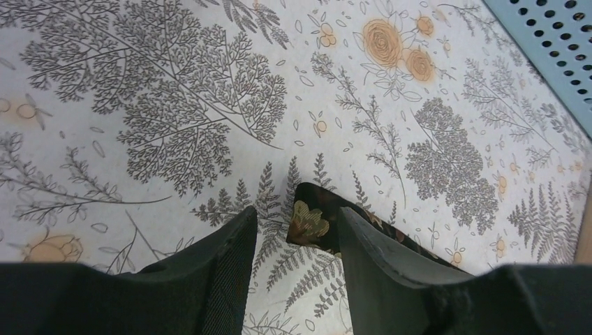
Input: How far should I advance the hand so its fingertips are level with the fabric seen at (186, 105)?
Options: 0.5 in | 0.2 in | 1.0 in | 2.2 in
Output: 2.2 in
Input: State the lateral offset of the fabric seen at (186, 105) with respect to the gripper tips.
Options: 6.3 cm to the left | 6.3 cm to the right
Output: 6.3 cm to the left
